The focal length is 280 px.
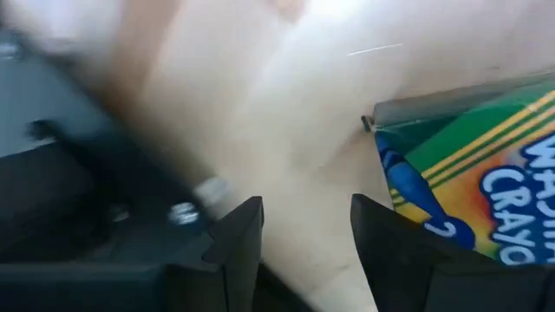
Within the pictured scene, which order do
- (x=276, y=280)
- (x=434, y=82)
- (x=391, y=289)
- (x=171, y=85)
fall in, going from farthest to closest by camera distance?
(x=276, y=280) > (x=171, y=85) > (x=434, y=82) > (x=391, y=289)

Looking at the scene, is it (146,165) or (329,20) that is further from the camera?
(146,165)

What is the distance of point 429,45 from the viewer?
0.09 meters

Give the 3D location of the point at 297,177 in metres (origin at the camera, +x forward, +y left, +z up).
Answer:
(0.125, -0.007, -0.008)

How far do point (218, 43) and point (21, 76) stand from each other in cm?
9.6

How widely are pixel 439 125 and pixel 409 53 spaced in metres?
0.03

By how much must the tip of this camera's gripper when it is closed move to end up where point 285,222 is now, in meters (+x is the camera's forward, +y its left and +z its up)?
(0.026, 0.007, -0.011)

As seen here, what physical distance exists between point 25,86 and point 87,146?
40 mm

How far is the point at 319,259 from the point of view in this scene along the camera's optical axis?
0.451 feet

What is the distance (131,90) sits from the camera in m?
0.13

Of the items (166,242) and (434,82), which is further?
(166,242)

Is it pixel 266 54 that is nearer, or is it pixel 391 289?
pixel 391 289

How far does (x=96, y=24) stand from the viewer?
0.13 meters

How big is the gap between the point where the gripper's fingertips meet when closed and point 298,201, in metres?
0.02

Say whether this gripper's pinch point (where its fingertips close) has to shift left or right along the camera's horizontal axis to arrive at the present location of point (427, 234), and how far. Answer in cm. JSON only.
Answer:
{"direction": "right", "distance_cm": 2.8}

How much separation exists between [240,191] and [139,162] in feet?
0.16

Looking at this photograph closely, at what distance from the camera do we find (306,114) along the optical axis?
0.11 m

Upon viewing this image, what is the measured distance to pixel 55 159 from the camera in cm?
11.5

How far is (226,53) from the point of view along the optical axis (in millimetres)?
113

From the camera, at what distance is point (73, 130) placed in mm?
129

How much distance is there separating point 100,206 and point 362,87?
0.406ft

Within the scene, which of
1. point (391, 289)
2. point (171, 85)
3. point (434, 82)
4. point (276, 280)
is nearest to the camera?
point (391, 289)

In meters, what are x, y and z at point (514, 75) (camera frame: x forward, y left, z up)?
(0.088, -0.074, 0.026)

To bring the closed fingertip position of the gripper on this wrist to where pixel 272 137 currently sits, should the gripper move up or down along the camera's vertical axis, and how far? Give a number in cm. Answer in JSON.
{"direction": "up", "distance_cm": 2.8}

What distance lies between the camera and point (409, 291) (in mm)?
67

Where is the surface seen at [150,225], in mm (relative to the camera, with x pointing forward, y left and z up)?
(135, 63, -32)
